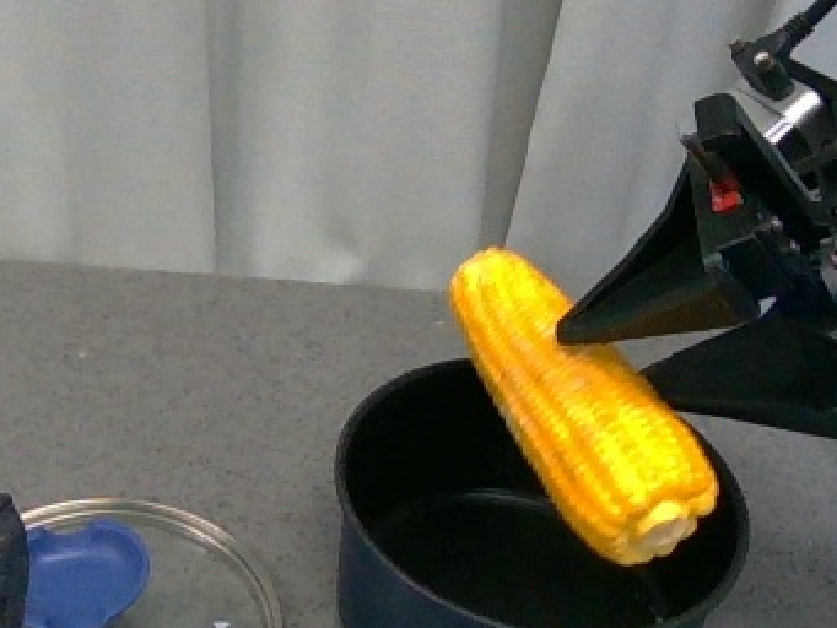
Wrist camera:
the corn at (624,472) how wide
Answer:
Close to 4.6 cm.
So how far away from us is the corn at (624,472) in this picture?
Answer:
I'd estimate 30.1 cm.
